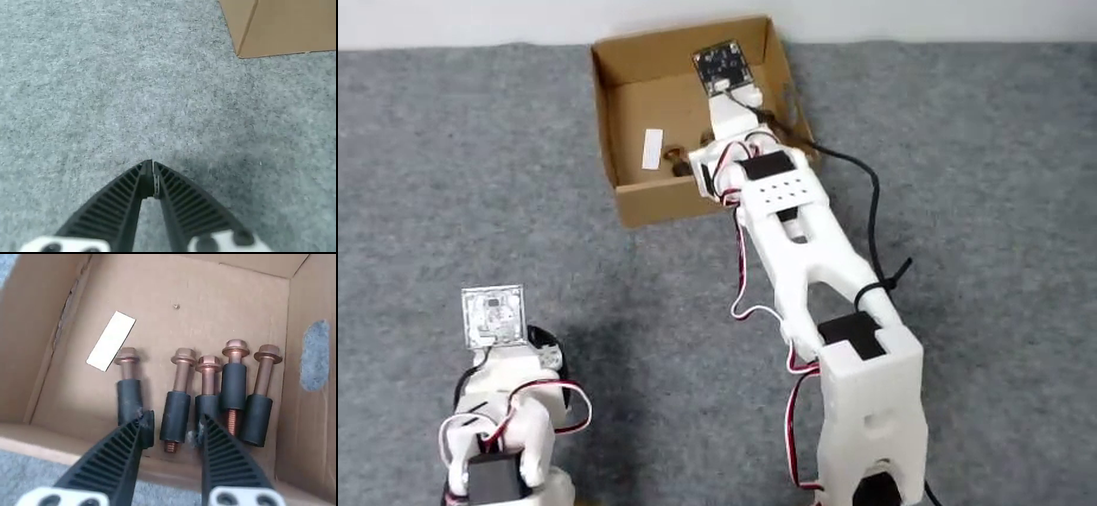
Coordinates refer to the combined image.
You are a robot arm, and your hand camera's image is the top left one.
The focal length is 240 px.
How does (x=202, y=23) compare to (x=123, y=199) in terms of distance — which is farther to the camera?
(x=202, y=23)

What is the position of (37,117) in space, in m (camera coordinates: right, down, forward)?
(-0.109, -0.007, 0.200)

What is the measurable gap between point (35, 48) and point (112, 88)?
9.6 centimetres

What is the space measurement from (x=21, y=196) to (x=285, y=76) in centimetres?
23.8

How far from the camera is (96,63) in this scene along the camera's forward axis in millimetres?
225

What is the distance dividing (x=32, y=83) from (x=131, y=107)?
96 mm

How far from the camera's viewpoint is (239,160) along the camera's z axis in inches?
7.12

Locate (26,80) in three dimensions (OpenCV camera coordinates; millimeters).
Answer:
(-128, -41, 217)

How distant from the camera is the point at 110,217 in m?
0.088

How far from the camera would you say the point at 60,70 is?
8.74 inches

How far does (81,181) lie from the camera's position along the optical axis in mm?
176

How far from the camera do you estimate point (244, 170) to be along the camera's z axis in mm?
178

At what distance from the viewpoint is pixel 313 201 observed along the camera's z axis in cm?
16.7

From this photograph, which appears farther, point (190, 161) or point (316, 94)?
point (316, 94)

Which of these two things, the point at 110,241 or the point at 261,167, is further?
the point at 261,167

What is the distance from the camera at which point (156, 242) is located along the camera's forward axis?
0.157 m

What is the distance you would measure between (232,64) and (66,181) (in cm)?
17.3
